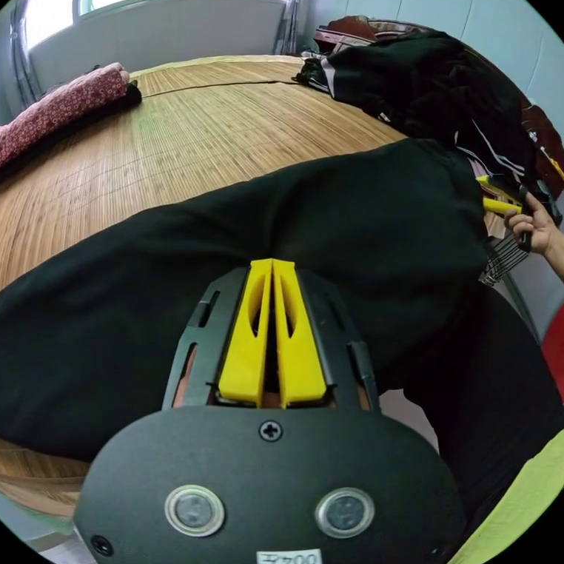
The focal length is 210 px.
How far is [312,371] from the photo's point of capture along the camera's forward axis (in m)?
0.070

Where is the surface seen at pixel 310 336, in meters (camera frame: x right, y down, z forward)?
(0.011, 0.022, 0.082)

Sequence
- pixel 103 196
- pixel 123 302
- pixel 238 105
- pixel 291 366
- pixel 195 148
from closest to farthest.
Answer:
1. pixel 291 366
2. pixel 123 302
3. pixel 103 196
4. pixel 195 148
5. pixel 238 105

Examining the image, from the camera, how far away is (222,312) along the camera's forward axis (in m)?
0.087

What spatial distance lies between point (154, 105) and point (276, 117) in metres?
0.363

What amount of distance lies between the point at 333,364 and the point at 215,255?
0.459 feet

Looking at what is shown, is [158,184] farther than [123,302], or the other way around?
[158,184]

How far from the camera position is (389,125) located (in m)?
0.529

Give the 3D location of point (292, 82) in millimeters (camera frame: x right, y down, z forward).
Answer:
(56, -795, 600)

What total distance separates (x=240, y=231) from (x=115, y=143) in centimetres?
40.0

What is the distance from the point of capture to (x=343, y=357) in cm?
7.4

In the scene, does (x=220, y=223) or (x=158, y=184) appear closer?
(x=220, y=223)

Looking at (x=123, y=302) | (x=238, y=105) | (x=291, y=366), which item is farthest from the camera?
(x=238, y=105)

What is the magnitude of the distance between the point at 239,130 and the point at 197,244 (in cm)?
30.6

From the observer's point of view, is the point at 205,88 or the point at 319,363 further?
the point at 205,88

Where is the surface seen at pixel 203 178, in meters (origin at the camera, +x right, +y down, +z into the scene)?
(-0.109, -0.144, 0.257)

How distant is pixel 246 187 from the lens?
0.197 meters

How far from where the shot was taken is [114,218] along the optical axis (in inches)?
8.16

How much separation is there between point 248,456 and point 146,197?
299mm

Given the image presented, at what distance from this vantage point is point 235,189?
0.195m

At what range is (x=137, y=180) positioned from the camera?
244 millimetres

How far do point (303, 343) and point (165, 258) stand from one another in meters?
0.144

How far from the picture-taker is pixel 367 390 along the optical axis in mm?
66
